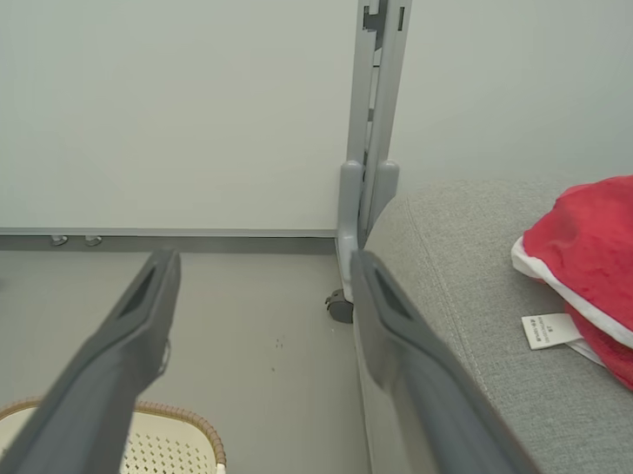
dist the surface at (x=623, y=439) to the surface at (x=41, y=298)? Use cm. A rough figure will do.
92
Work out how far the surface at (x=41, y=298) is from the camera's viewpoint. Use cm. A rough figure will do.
81
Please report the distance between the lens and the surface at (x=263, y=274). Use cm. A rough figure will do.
90
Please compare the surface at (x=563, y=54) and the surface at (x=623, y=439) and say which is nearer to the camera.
surface at (x=623, y=439)
